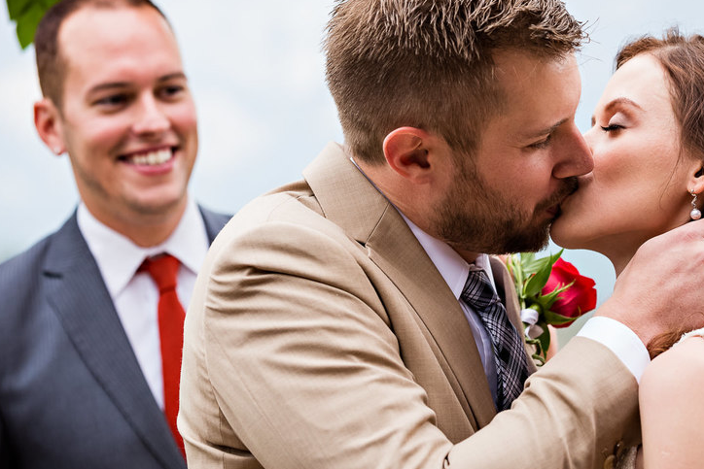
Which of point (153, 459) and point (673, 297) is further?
point (153, 459)

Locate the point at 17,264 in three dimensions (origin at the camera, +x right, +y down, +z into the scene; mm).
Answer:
(-988, 88, 2824)

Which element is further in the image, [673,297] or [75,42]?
[75,42]

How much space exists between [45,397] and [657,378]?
5.62 ft

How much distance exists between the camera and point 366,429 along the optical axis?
1433mm

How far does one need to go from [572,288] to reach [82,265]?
4.70ft

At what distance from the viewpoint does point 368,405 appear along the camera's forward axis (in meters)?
1.44

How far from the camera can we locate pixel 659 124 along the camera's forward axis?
1801mm

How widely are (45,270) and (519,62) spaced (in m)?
1.68

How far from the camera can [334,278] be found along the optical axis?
1611mm

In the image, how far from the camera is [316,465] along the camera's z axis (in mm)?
1453

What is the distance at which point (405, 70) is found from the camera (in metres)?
1.76

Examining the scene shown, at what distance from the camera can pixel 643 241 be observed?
189cm

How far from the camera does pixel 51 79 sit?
9.30 feet

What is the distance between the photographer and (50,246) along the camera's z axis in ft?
9.46

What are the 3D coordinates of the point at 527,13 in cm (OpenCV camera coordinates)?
(32, -41, 168)

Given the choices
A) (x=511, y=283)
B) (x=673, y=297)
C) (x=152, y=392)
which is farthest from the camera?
(x=152, y=392)

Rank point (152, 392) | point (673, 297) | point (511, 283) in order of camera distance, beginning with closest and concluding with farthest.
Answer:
1. point (673, 297)
2. point (511, 283)
3. point (152, 392)

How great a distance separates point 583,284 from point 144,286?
4.42 ft

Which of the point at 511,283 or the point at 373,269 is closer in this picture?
the point at 373,269

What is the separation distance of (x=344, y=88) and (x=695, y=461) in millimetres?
958

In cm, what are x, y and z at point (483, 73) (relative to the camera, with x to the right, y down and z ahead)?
(25, -30, 172)

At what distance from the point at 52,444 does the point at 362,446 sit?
1415mm
